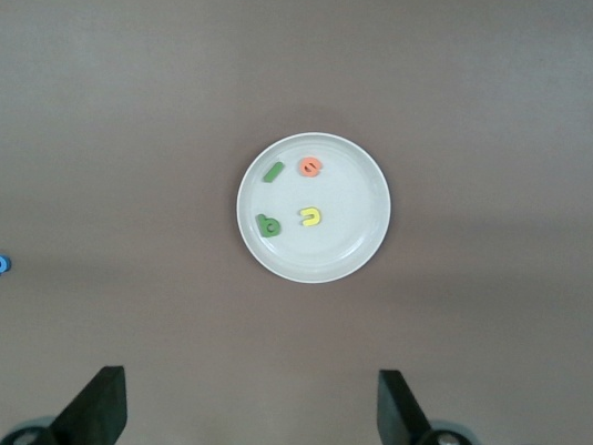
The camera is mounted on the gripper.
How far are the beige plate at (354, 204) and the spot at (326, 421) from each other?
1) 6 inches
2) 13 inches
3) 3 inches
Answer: 2
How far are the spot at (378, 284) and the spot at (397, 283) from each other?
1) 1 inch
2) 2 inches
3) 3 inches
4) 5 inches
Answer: 1
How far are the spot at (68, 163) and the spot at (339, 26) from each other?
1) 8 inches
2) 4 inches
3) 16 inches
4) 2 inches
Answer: 3
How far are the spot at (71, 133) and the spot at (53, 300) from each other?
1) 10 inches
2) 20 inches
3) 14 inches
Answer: 1
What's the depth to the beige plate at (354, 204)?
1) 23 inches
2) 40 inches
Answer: 1
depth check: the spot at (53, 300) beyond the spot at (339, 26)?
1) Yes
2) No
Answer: 1
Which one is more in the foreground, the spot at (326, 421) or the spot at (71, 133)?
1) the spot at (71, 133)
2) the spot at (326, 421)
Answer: 1
